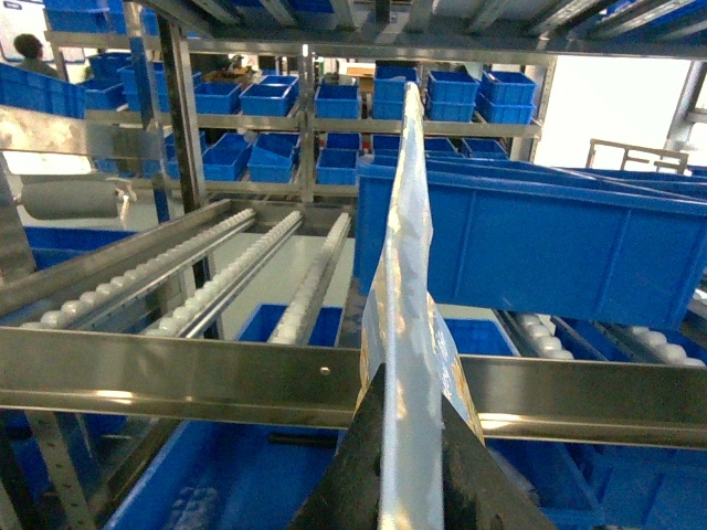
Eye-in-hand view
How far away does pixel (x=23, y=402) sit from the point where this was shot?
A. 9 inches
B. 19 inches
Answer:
B
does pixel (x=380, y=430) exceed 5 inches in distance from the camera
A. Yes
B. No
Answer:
B
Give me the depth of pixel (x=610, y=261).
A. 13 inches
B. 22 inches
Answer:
B
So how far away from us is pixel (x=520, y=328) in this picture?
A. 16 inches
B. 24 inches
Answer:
B
